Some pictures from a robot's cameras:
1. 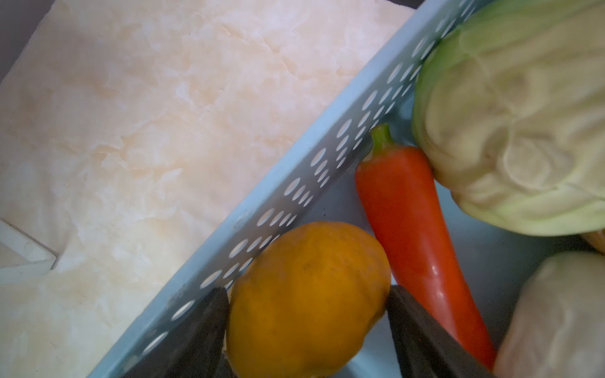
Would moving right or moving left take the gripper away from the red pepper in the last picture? left
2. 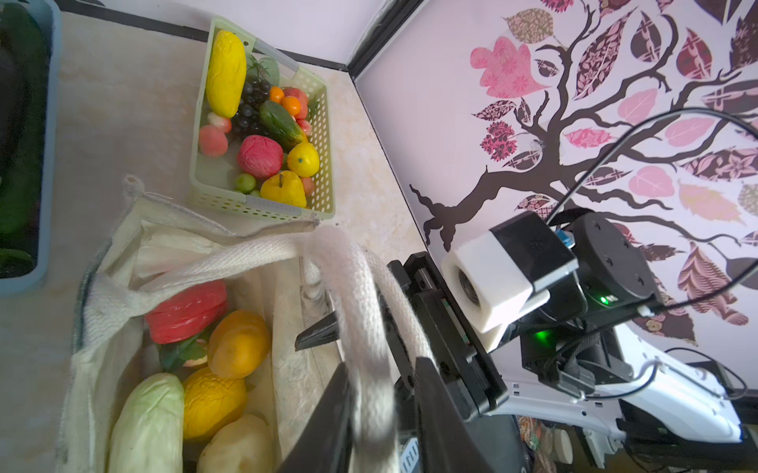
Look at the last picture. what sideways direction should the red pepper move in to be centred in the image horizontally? right
